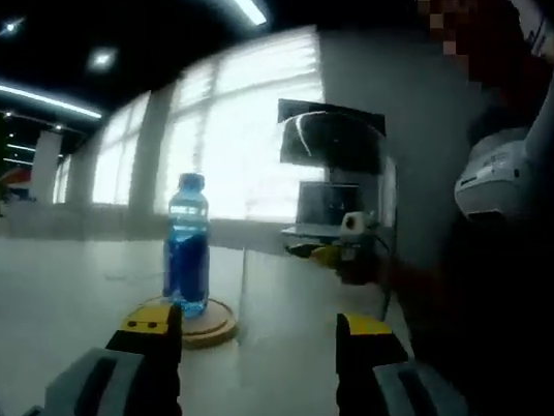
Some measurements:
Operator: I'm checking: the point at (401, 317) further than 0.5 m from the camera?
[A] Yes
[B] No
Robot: [B] No
